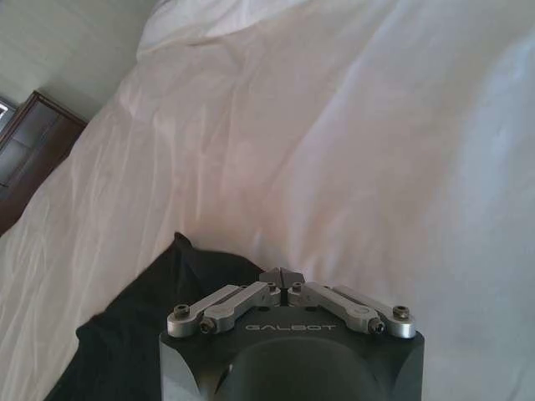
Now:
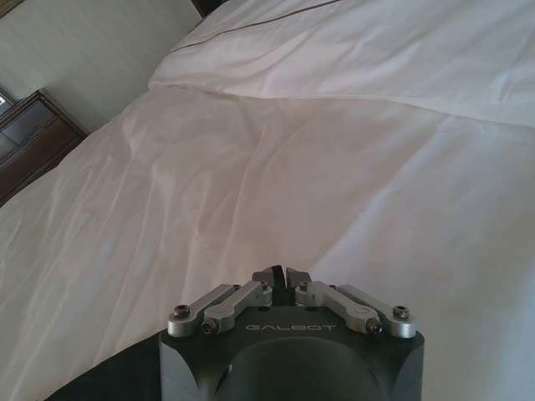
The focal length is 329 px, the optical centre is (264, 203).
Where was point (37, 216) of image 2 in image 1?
[62, 196]
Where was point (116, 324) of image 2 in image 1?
[147, 247]
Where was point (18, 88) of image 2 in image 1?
[16, 94]
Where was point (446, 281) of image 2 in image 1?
[417, 114]
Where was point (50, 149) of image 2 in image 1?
[61, 147]
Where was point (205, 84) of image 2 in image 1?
[188, 36]
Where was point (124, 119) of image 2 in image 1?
[120, 93]
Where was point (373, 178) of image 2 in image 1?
[348, 56]
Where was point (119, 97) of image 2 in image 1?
[113, 82]
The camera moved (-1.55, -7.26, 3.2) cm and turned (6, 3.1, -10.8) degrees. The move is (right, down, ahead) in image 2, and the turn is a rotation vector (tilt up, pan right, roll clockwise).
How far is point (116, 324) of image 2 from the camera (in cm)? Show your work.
Match in image 1: (147, 247)
Lens distortion: small
With the camera's turn undone = (147, 247) rotated by (-6, -3.1, 10.8) degrees = (115, 258)
Parallax in y = 258 - 324 = -66 px
Pixels from centre = 258 - 203 = 55 px
Depth = (focal length * move down - pixels from centre * move ahead) / parallax = (329 * (-7.26) - 55 * 3.2) / (-66) = (-2388.54 - 176) / (-66) = -2564.54 / (-66) = 38.9 cm
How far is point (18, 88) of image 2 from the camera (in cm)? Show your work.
Match in image 1: (16, 94)
Lens distortion: small
With the camera's turn undone = (16, 94) rotated by (-6, -3.1, 10.8) degrees = (19, 81)
Parallax in y = 81 - 88 = -7 px, too small to triangulate
Depth ~ 266.8 cm
